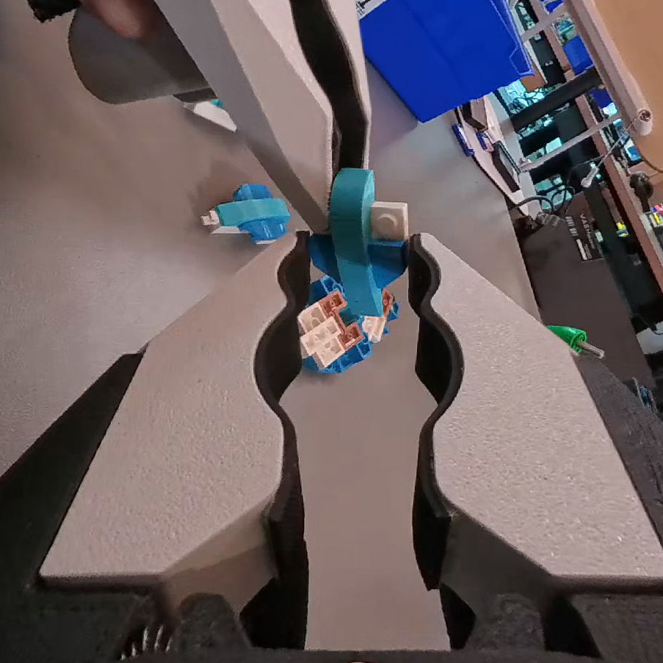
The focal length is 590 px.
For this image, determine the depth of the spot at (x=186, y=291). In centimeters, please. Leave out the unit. 20.7
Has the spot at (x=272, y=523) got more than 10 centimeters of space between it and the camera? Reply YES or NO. NO
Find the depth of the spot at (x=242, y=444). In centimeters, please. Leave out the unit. 8.2
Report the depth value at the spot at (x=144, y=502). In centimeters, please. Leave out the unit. 7.5
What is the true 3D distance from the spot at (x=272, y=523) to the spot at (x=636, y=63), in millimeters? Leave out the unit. 715
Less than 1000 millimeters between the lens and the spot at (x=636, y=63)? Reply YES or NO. YES
